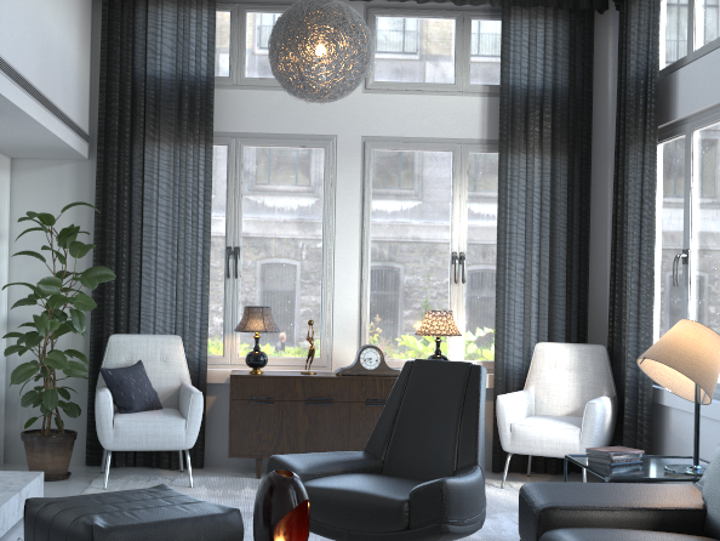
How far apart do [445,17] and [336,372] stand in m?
2.35

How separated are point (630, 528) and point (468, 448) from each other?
0.88 meters

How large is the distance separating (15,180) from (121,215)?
0.72 m

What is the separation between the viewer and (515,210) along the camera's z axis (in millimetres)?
6706

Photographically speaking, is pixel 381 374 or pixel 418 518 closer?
pixel 418 518

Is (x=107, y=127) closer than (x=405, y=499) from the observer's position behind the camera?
No

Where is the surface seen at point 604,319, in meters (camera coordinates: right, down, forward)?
(1.55, 0.31, 6.89)

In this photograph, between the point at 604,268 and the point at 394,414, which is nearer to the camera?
the point at 394,414

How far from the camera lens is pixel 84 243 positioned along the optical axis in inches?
260

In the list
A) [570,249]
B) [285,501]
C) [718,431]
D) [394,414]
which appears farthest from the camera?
[570,249]

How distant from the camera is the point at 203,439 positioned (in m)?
6.52

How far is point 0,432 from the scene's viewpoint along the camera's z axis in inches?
254

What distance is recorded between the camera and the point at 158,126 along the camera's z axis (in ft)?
21.5

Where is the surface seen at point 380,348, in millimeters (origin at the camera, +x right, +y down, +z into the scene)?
(125, 494, 6786)

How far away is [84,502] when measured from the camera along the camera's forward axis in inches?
140

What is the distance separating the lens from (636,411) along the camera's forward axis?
20.1 feet

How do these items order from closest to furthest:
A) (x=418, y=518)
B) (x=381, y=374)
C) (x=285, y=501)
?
(x=285, y=501) < (x=418, y=518) < (x=381, y=374)

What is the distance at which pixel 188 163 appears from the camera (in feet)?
21.6

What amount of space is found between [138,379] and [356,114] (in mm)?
2144

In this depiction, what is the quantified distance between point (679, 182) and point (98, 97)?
3.46m

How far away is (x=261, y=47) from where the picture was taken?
22.2ft

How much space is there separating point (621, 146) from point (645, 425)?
1.69 meters

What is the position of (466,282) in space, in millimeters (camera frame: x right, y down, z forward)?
(667, 74, 6822)
